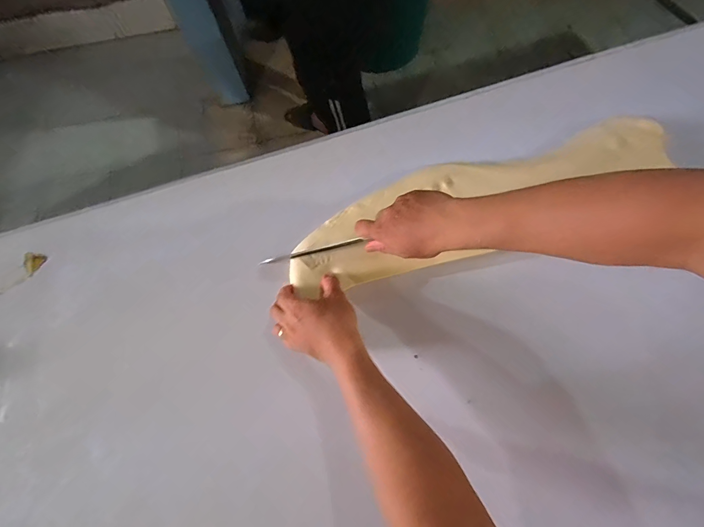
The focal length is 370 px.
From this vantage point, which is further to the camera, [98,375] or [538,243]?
[98,375]

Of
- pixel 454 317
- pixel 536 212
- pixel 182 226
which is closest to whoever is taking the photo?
pixel 536 212

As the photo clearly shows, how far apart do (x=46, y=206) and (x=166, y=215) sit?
4.367ft

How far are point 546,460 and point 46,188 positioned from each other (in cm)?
211.2

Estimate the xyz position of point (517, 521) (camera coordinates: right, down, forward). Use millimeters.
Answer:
(196, 307, 431)

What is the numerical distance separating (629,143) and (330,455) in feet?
2.14

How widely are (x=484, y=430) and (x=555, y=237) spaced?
0.27 meters

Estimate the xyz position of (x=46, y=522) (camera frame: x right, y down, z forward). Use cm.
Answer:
(-38.8, 33.0, 47.1)

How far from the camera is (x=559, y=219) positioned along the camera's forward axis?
345 millimetres

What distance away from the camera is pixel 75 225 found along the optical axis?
0.67 meters

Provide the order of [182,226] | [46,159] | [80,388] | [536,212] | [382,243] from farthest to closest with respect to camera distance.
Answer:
1. [46,159]
2. [182,226]
3. [80,388]
4. [382,243]
5. [536,212]

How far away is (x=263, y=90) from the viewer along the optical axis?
70.46 inches

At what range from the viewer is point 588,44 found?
1834mm

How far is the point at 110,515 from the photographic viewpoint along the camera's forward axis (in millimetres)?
483

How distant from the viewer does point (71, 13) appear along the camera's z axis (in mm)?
2030

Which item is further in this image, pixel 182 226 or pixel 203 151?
pixel 203 151

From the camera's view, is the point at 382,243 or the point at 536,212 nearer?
the point at 536,212

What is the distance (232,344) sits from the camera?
0.80m

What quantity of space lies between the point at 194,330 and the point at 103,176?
1.31 m

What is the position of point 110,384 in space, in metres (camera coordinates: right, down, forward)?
(-0.406, 0.203, 0.619)

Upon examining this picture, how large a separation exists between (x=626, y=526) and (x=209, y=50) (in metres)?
1.90

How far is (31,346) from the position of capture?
0.57 m

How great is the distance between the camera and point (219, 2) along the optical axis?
64.03 inches
